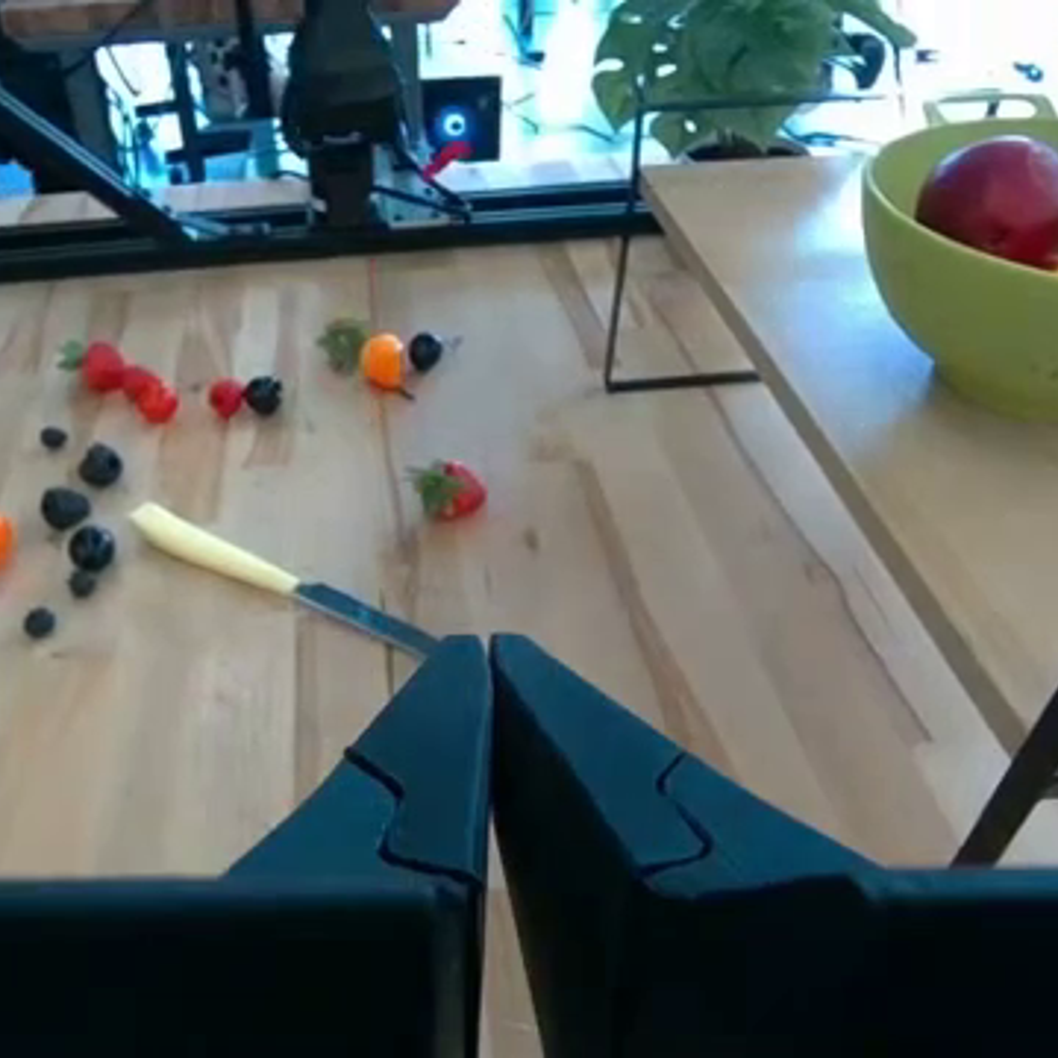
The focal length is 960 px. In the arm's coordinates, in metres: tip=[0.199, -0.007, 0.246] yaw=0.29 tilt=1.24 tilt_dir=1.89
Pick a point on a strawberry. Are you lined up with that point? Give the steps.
Strawberry: pixel (454, 495)
Where the gripper would land if it went straight down: below the picture
Gap right in the picture ≈ -0.004 m
Gap up in the picture ≈ 0.336 m
Picture right, in the arm's axes = (cos(yaw), sin(yaw)) = (cos(0.29), sin(0.29)) = (0.958, 0.286)
Picture up, in the arm's axes = (-sin(yaw), cos(yaw)) = (-0.286, 0.958)
Move = gap right × picture right + gap up × picture up = -0.004 × (0.958, 0.286) + 0.336 × (-0.286, 0.958) = (-0.100, 0.321) m
New position = tip + move = (0.199, -0.007) + (-0.100, 0.321) = (0.099, 0.314) m
Length of the move = √((-0.100)² + 0.321²) = 0.336 m
Lined up (within 0.02 m)? 0.336 ≥ 0.02, so no
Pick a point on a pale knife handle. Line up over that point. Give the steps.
Pale knife handle: pixel (177, 539)
Where the gripper would land if it went straight down: below the picture
Gap right in the picture ≈ -0.153 m
Gap up in the picture ≈ 0.318 m
Picture right, in the arm's axes = (cos(yaw), sin(yaw)) = (cos(0.29), sin(0.29)) = (0.958, 0.286)
Picture up, in the arm's axes = (-sin(yaw), cos(yaw)) = (-0.286, 0.958)
Move = gap right × picture right + gap up × picture up = -0.153 × (0.958, 0.286) + 0.318 × (-0.286, 0.958) = (-0.238, 0.261) m
New position = tip + move = (0.199, -0.007) + (-0.238, 0.261) = (-0.039, 0.254) m
Length of the move = √((-0.238)² + 0.261²) = 0.353 m
Already lined up (within 0.02 m)? 0.353 ≥ 0.02, so no
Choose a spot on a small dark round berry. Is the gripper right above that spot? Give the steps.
Small dark round berry: pixel (95, 545)
Where the gripper would land if it went straight down: below the picture
Gap right in the picture ≈ -0.193 m
Gap up in the picture ≈ 0.307 m
Picture right, in the arm's axes = (cos(yaw), sin(yaw)) = (cos(0.29), sin(0.29)) = (0.958, 0.286)
Picture up, in the arm's axes = (-sin(yaw), cos(yaw)) = (-0.286, 0.958)
Move = gap right × picture right + gap up × picture up = -0.193 × (0.958, 0.286) + 0.307 × (-0.286, 0.958) = (-0.273, 0.239) m
New position = tip + move = (0.199, -0.007) + (-0.273, 0.239) = (-0.074, 0.232) m
Length of the move = √((-0.273)² + 0.239²) = 0.363 m
Lined up (within 0.02 m)? 0.363 ≥ 0.02, so no
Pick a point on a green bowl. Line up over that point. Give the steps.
Green bowl: pixel (1053, 348)
Where the gripper would land if it went straight down: below the picture
Gap right in the picture ≈ 0.177 m
Gap up in the picture ≈ 0.178 m
Picture right, in the arm's axes = (cos(yaw), sin(yaw)) = (cos(0.29), sin(0.29)) = (0.958, 0.286)
Picture up, in the arm's axes = (-sin(yaw), cos(yaw)) = (-0.286, 0.958)
Move = gap right × picture right + gap up × picture up = 0.177 × (0.958, 0.286) + 0.178 × (-0.286, 0.958) = (0.119, 0.221) m
New position = tip + move = (0.199, -0.007) + (0.119, 0.221) = (0.318, 0.214) m
Length of the move = √(0.119² + 0.221²) = 0.251 m
Already lined up (within 0.02 m)? 0.251 ≥ 0.02, so no
